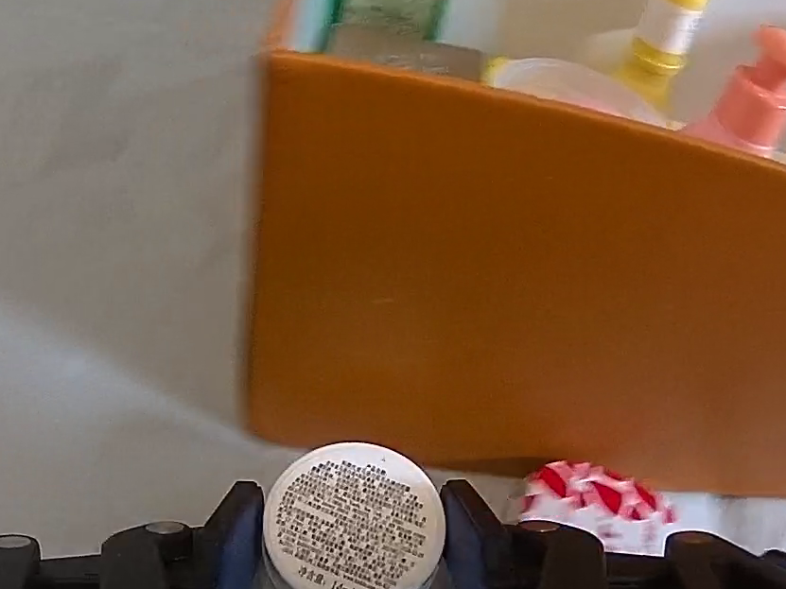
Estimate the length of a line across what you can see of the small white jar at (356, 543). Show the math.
Real size: about 3.3 cm
Edge pixels: (263, 543), (443, 543)
Apparent size = 443 - 263 = 180 px
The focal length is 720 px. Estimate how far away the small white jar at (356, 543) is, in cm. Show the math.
Depth = focal length * real size / apparent size = 720 * 3.3 / 180 = 13.2 cm
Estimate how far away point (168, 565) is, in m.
0.10
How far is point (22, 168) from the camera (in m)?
0.24
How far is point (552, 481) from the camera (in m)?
0.17
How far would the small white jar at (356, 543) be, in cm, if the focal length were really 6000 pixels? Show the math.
Depth = focal length * real size / apparent size = 6000 * 3.3 / 180 = 110.0 cm
